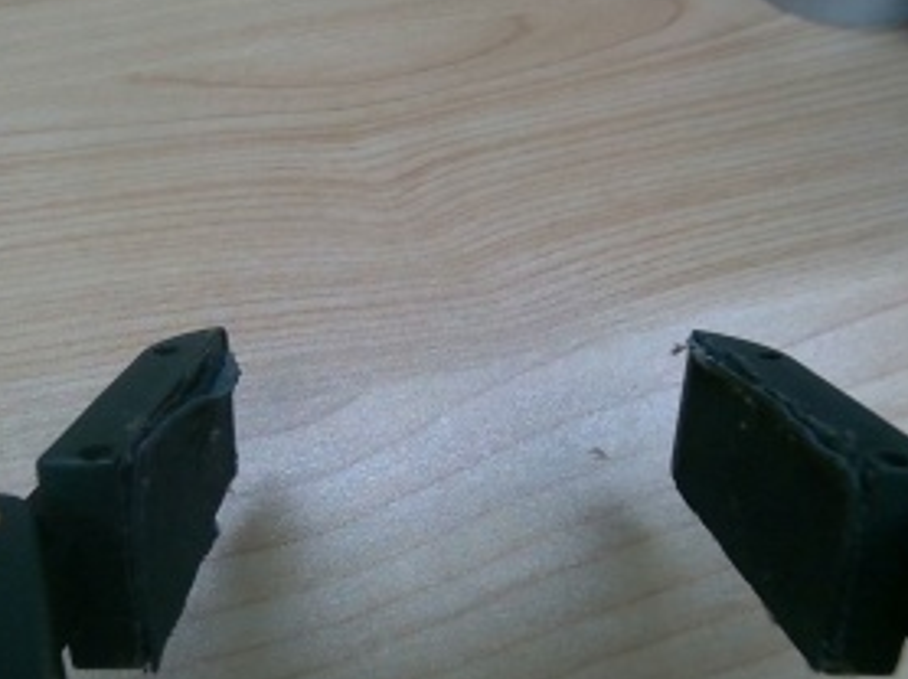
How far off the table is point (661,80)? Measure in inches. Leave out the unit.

0.0

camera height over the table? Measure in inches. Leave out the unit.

4.4

